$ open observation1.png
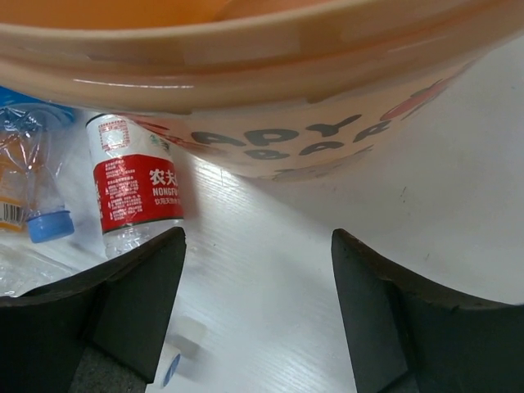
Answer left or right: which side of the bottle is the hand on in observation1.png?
right
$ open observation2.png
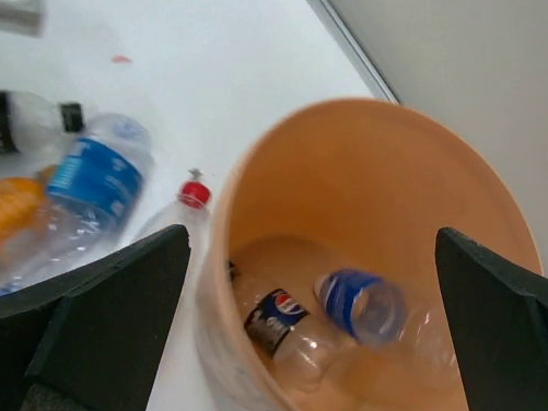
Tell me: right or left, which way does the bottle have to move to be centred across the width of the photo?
left
